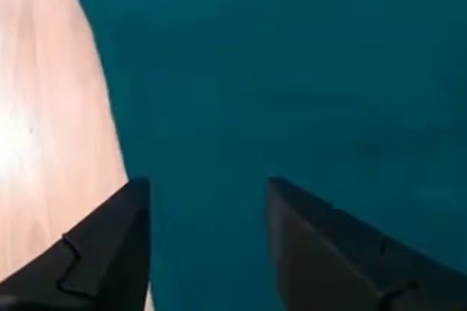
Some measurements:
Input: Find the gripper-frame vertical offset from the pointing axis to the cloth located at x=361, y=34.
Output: Up: 2.9 cm.
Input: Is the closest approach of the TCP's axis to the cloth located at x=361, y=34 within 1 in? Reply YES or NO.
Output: NO.
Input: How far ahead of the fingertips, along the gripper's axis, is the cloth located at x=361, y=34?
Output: 5.8 cm.
